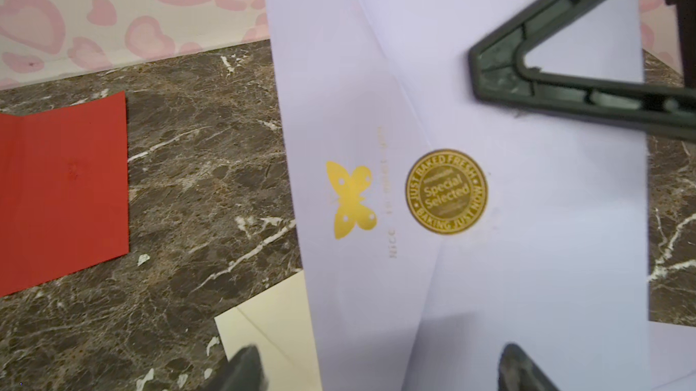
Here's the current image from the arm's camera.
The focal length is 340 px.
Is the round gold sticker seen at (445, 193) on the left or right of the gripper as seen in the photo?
right
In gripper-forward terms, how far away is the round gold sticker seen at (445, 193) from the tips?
around 2.5 cm
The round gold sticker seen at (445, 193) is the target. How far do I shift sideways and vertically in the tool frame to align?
right: 2.0 cm, up: 3.6 cm
